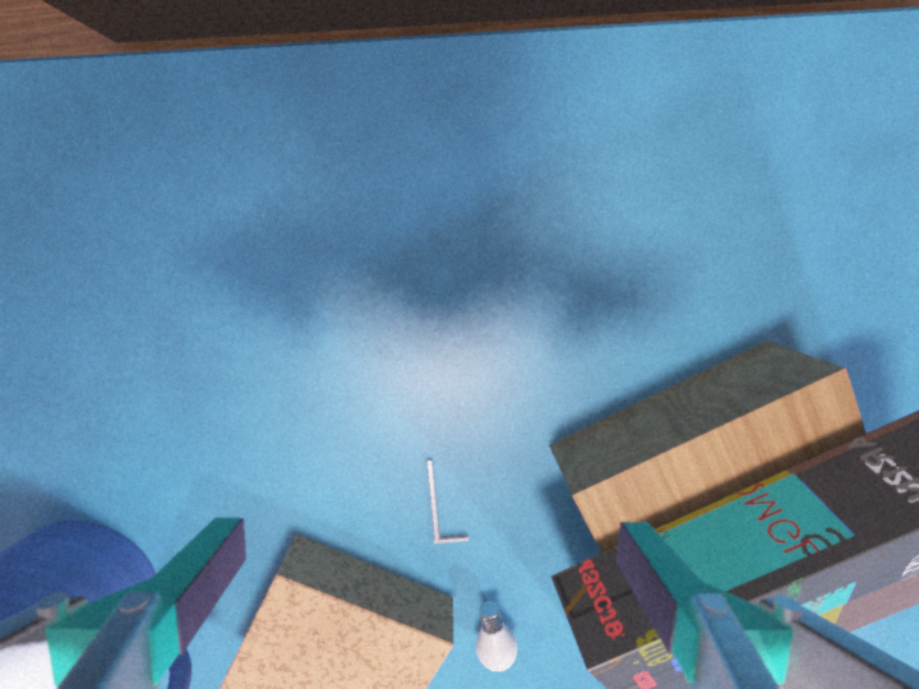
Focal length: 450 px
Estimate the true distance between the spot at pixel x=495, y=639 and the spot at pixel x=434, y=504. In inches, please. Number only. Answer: 3.2
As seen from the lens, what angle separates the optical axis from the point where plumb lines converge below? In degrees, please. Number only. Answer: 14
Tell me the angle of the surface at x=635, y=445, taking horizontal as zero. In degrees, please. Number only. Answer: 90
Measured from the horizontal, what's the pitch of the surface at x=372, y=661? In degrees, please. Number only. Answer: 0
